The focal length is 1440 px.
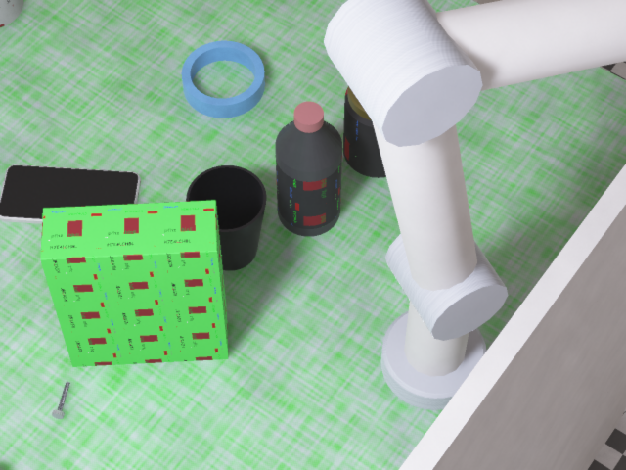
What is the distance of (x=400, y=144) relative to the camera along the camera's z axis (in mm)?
1025

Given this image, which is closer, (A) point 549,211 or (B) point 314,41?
(A) point 549,211

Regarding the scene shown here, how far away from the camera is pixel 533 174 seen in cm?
161.8

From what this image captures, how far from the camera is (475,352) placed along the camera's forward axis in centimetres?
145.7

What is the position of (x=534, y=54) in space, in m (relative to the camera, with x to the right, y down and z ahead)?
(0.158, -0.129, 1.027)

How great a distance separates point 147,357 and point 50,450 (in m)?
0.135

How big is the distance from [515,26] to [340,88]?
0.673m

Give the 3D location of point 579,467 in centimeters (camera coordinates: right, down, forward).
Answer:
(39.2, 34.1, 210.9)

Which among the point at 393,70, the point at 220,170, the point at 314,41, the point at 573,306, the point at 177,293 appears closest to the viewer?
the point at 393,70

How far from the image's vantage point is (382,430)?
1448mm

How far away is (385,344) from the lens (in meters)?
1.463

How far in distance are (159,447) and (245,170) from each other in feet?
0.980

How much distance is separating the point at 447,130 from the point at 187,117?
637 mm

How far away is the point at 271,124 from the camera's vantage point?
1655 mm

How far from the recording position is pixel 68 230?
4.342 ft

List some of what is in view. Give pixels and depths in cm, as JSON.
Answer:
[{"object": "bottle", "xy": [308, 172], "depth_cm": 147.1}, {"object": "cup", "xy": [233, 211], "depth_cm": 155.6}]

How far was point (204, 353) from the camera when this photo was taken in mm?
1478
